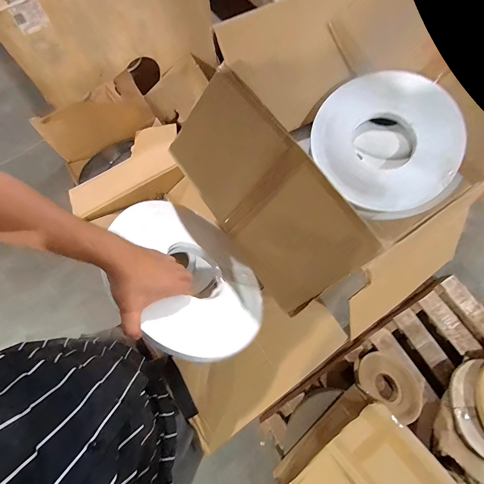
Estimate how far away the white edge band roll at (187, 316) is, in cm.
56.5
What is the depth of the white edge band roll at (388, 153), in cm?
55.2
